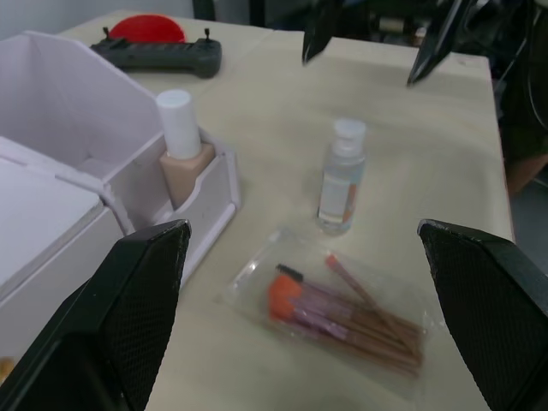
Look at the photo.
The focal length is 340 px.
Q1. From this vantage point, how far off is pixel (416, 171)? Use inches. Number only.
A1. 13.9

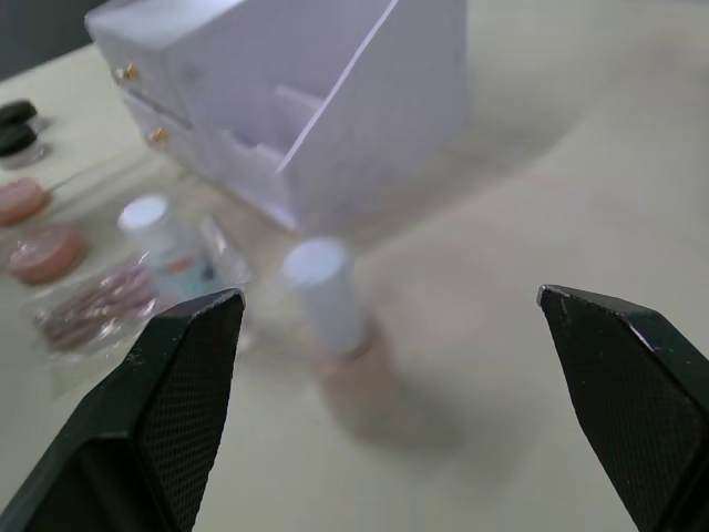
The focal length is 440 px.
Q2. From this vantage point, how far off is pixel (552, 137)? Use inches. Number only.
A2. 13.1

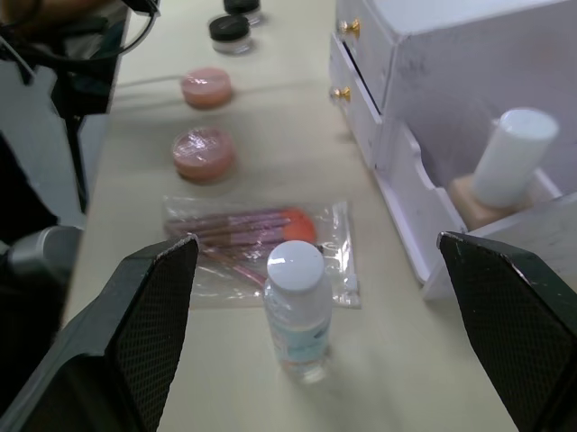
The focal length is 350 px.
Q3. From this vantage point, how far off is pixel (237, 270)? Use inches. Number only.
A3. 9.2

